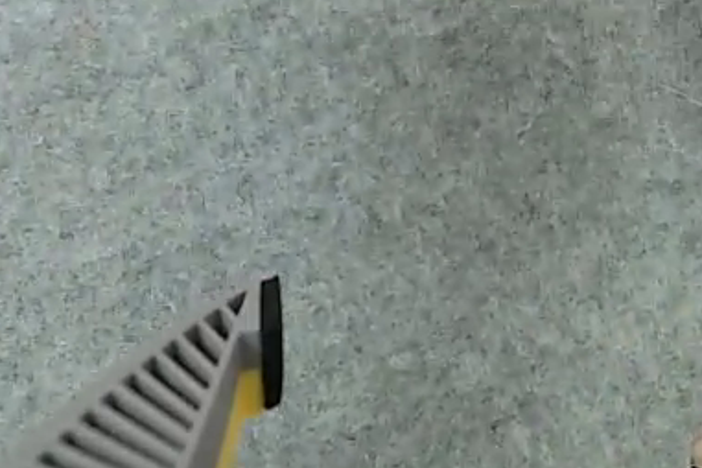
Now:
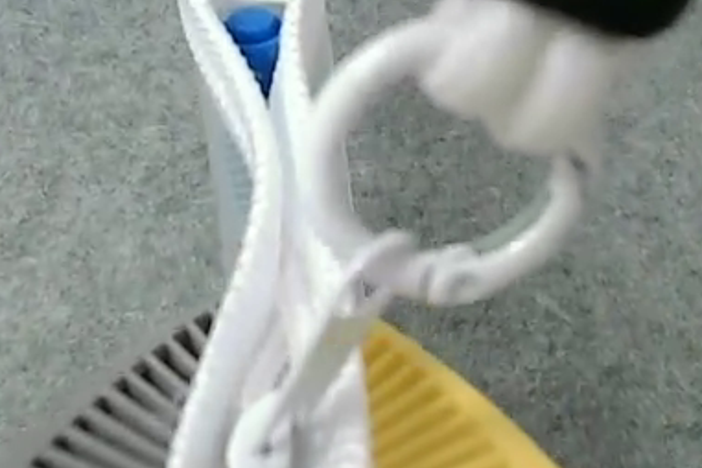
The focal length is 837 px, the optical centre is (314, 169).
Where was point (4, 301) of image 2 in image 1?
out of view
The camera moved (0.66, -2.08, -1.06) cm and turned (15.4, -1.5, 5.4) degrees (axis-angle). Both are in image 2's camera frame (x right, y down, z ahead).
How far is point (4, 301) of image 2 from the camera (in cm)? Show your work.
Same point in image 1: out of view, so can't triangulate
Depth ~ 32.7 cm
